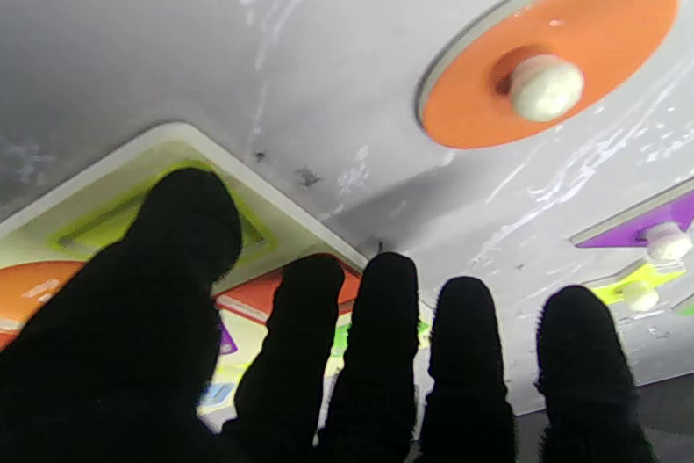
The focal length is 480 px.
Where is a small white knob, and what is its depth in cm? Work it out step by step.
Location: (547, 79)
Edge pixels: (511, 88), (583, 88)
Size in the image = 583 − 511 = 72 px
Physical size ≈ 1.4 cm
Distance = focal length × physical size ÷ size in the image = 480 × 1.4 ÷ 72 = 9.3 cm
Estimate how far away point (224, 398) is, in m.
0.26
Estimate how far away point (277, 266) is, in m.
0.15
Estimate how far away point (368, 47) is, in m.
0.09
